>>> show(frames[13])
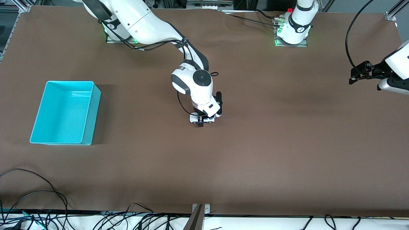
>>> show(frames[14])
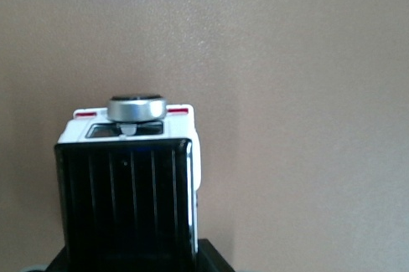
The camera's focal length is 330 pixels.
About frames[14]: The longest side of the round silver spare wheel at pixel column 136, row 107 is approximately 2.1 cm.
